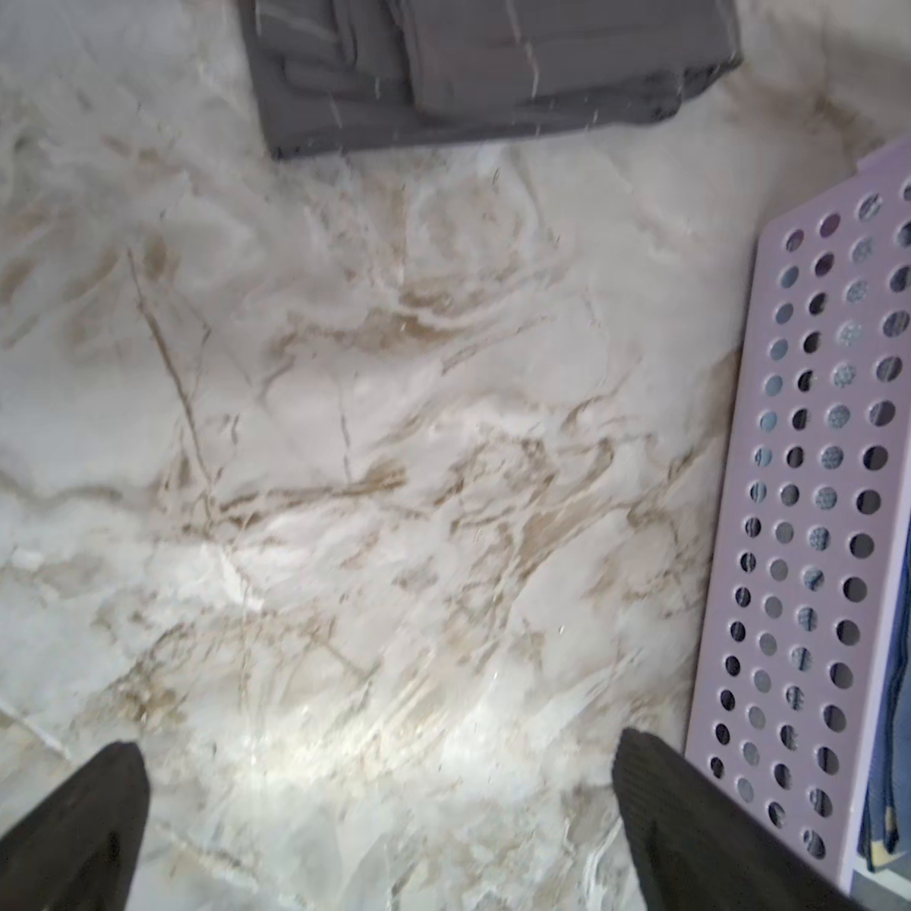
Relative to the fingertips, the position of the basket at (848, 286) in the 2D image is higher.
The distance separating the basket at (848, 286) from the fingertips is 237mm.
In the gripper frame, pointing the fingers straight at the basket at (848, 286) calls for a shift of 180mm right and 58mm up.
